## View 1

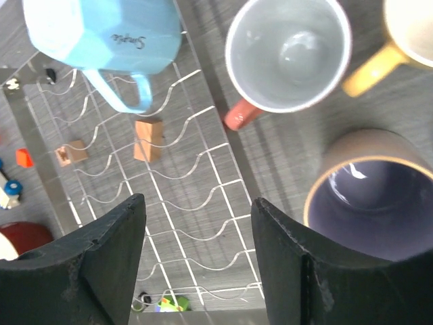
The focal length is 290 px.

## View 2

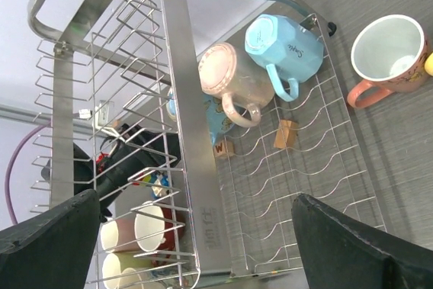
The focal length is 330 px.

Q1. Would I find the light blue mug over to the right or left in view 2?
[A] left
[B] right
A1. B

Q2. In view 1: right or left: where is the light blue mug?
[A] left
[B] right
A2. A

